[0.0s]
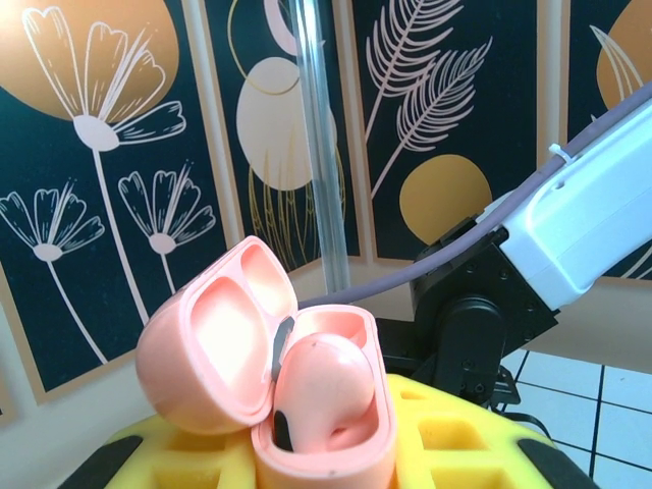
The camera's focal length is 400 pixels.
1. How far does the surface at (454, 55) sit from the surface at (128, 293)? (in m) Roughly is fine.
0.63
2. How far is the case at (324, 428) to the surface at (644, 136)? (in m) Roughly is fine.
0.21
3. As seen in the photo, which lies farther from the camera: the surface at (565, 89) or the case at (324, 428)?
surface at (565, 89)
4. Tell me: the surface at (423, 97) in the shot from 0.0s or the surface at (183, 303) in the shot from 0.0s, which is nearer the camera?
surface at (183, 303) in the shot from 0.0s
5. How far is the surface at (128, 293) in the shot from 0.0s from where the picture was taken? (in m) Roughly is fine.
0.56
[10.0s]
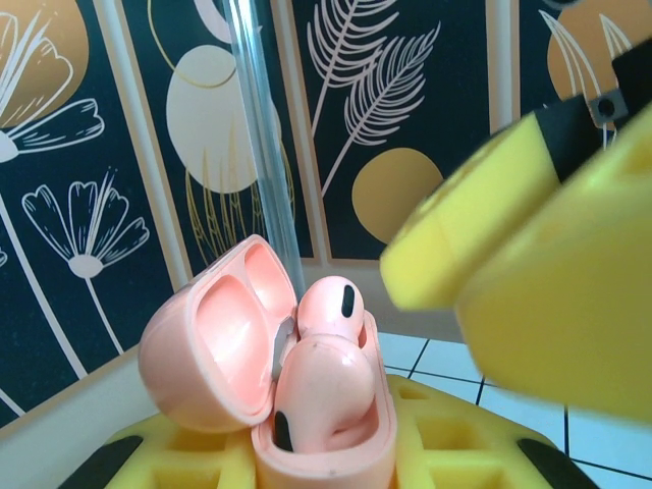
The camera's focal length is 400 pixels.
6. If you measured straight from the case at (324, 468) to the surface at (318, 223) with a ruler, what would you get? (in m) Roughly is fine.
0.76
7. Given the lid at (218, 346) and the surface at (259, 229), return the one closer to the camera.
lid at (218, 346)
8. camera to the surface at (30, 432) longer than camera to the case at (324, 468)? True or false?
true
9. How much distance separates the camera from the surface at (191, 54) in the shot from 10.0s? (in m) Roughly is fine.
0.65
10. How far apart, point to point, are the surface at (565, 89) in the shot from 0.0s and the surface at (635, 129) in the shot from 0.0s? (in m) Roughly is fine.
0.47
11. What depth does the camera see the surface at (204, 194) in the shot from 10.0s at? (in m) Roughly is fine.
0.68
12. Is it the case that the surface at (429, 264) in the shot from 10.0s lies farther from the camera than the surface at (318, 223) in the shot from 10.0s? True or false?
false
